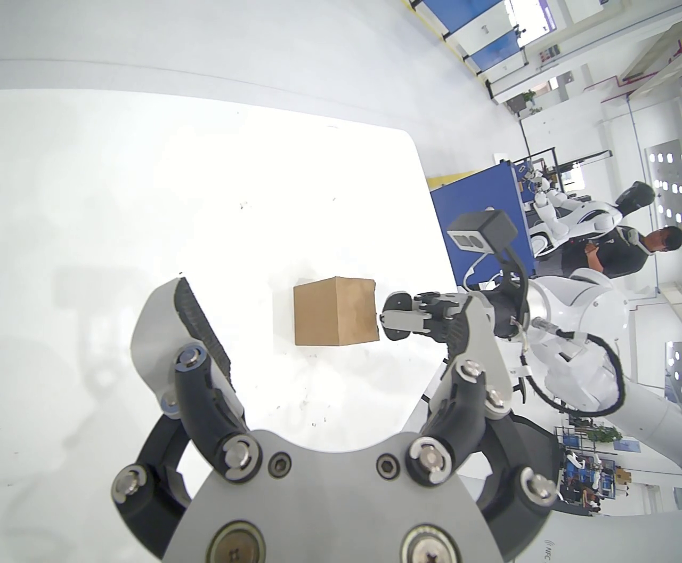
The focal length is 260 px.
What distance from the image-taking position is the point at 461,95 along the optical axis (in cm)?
382.8

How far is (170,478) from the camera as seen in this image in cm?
6.9

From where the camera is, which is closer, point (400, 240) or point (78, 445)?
point (78, 445)

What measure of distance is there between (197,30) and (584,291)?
5.369 ft

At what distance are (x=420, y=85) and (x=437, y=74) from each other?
0.860 m

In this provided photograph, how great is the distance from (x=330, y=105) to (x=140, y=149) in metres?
1.752

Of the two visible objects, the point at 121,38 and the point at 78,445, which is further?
the point at 121,38

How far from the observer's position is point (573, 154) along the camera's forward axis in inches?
183.00

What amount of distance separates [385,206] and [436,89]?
144.83 inches

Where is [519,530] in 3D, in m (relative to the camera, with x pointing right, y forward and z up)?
(0.045, 0.055, -0.059)

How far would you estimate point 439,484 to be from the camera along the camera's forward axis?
0.054 m

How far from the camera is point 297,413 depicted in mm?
329

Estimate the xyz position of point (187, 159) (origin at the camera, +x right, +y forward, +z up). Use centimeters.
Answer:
(-15.7, 27.1, 14.1)

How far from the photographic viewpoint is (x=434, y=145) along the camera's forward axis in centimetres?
281.7

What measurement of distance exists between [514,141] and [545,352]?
271.61 inches

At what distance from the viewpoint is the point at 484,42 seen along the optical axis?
389.4cm

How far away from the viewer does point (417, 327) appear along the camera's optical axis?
278 mm

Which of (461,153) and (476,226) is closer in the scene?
(476,226)

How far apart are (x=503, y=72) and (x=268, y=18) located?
5.572 m

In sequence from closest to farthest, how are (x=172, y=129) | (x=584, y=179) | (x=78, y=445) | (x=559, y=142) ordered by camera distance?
1. (x=78, y=445)
2. (x=172, y=129)
3. (x=584, y=179)
4. (x=559, y=142)

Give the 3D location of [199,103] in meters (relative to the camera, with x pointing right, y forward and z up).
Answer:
(-0.157, 0.288, 0.219)

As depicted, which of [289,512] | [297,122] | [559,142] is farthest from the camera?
[559,142]

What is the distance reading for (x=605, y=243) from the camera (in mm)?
1872
